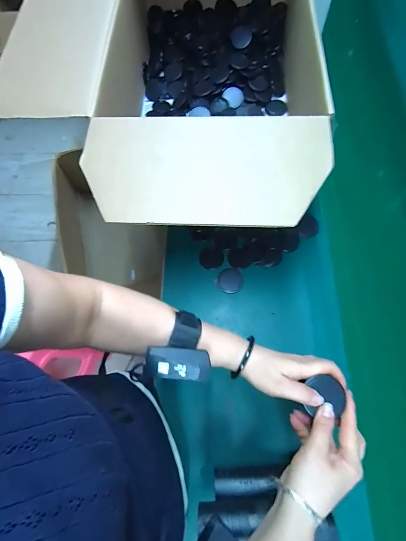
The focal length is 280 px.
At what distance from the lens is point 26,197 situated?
156.1 centimetres

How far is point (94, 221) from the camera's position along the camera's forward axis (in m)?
1.189

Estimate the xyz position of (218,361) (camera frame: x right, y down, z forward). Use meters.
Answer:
(0.020, 0.114, 0.348)

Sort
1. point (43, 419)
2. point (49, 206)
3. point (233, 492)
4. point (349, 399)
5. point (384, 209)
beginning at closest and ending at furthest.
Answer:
point (43, 419) < point (349, 399) < point (233, 492) < point (384, 209) < point (49, 206)

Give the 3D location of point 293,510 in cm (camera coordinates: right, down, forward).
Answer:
(9.0, 23.9, 27.9)

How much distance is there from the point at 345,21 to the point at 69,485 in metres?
1.732

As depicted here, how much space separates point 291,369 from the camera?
0.342m

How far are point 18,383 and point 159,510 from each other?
9.45 inches

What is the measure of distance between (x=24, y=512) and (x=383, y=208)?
1.385m

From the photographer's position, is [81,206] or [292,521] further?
[81,206]

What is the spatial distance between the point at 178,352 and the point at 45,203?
151.2cm

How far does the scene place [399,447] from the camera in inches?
49.44

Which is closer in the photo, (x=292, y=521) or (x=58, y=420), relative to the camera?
(x=58, y=420)

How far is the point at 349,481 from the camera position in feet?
0.949

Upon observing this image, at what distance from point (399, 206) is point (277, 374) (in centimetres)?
107.4

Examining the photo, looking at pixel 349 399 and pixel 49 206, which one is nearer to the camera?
pixel 349 399

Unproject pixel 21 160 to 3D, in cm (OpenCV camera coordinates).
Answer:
(-108.2, -65.4, 166.3)

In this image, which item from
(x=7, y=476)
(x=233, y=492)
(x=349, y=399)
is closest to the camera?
(x=7, y=476)

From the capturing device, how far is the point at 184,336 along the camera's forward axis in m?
0.337

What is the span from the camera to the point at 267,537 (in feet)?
0.880

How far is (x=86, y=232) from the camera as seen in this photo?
119.7cm

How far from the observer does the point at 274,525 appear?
0.274 meters

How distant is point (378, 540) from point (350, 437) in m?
1.256
